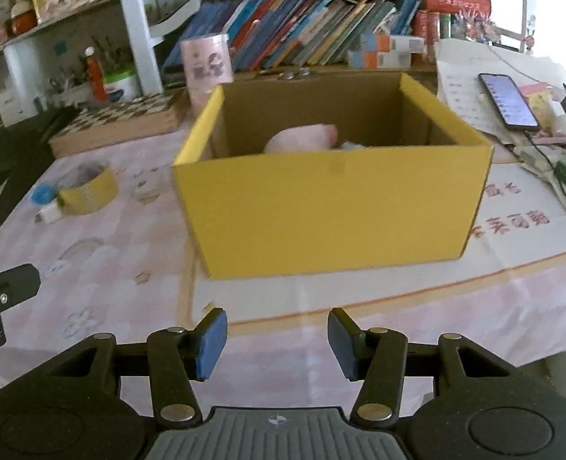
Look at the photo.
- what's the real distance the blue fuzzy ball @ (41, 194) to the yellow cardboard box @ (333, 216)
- 39.4 centimeters.
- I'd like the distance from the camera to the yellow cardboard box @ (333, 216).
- 24.8 centimeters.
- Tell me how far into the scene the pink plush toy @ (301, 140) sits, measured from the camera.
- 32.8 centimeters.
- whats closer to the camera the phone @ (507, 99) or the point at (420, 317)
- The point at (420, 317).
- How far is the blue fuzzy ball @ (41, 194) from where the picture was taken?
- 37.6 centimeters.
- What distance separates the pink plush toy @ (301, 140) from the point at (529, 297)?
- 27.1 centimeters.
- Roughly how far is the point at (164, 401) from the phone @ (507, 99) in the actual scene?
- 65.2 centimeters.
